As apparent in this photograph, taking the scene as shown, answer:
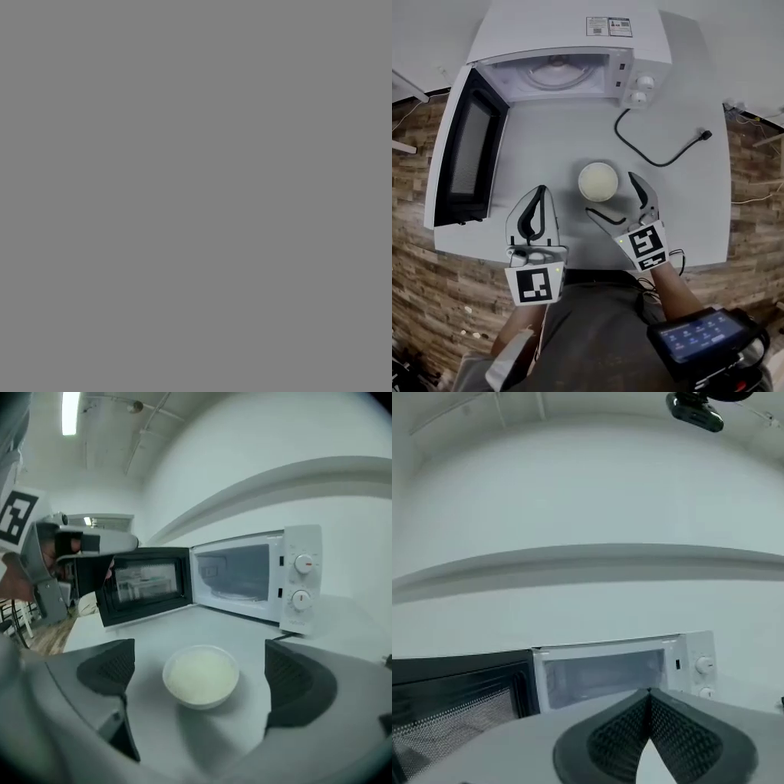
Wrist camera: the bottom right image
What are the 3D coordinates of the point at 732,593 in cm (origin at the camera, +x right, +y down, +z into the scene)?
(89.7, 1.4, 80.3)

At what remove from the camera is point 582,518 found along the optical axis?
88.1 centimetres

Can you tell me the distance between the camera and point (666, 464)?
37.61 inches

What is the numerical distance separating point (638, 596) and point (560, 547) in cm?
47.6

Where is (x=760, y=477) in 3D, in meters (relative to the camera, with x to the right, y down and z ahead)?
(1.458, -1.147, 0.900)

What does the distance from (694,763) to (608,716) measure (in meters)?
0.049

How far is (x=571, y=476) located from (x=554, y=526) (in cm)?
37.9

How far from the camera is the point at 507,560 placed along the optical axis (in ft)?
3.209

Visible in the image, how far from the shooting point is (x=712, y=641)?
0.962 ft

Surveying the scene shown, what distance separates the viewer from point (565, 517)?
89.6 centimetres

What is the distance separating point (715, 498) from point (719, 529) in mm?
265

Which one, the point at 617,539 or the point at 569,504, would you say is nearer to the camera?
the point at 617,539

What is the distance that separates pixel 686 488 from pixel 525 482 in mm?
1003

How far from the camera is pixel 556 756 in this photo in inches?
1.79

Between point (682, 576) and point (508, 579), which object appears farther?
point (508, 579)

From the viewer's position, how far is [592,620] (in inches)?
34.65

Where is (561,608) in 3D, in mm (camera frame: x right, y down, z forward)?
(-141, 107, 920)

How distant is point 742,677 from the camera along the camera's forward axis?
0.638 m

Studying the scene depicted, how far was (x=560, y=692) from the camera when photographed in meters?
0.506

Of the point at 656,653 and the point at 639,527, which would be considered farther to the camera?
the point at 639,527

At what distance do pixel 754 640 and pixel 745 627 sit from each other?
12.1cm
